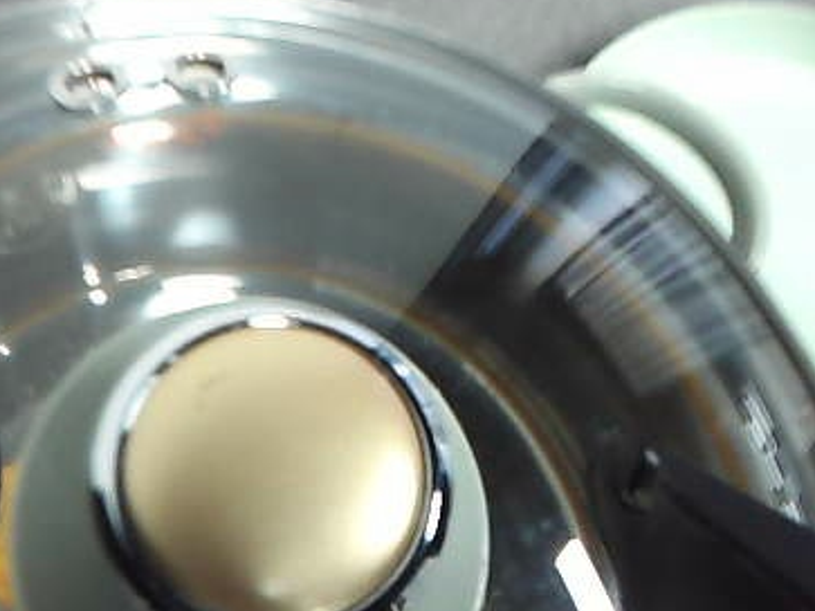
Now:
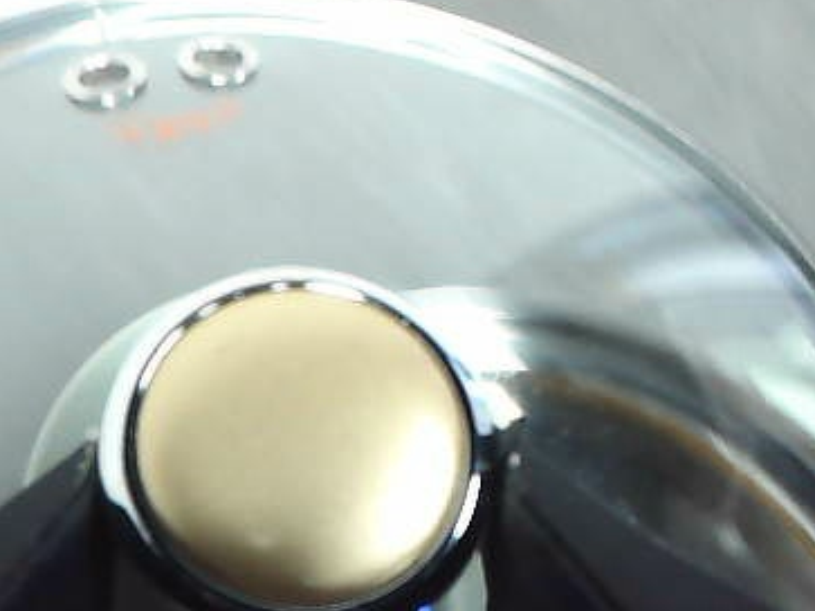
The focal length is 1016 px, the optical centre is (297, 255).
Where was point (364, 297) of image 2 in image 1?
moved
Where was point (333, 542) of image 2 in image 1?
moved
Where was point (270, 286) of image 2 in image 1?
moved
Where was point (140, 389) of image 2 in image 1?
moved
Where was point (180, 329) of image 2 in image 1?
moved
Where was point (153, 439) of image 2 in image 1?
moved
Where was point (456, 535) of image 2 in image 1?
moved
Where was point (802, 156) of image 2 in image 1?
out of view
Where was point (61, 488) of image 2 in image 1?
on the gripper
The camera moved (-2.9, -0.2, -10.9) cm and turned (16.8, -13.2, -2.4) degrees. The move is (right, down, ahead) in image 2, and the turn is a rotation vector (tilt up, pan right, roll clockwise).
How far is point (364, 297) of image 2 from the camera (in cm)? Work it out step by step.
Match in image 1: it moved, so can't triangulate
Depth by eye ≈ 11.6 cm
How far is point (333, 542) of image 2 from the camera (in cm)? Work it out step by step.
Match in image 1: it moved, so can't triangulate
Depth by eye ≈ 10.1 cm
